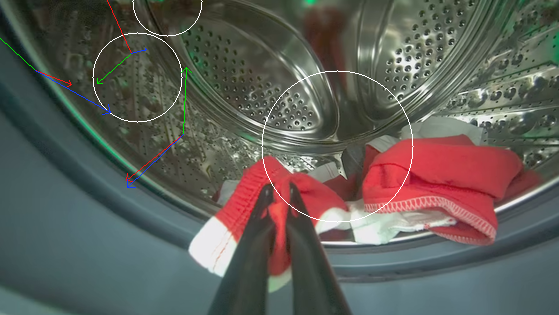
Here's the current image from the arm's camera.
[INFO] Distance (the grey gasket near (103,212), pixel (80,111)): 72mm
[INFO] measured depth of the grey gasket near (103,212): 131mm
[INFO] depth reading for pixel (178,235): 155mm
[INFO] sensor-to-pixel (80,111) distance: 145mm
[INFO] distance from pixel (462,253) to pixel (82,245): 221mm
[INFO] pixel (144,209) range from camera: 153mm
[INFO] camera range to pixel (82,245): 111mm
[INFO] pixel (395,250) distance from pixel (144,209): 181mm
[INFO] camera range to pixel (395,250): 149mm
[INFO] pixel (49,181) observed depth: 113mm
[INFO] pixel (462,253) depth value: 128mm
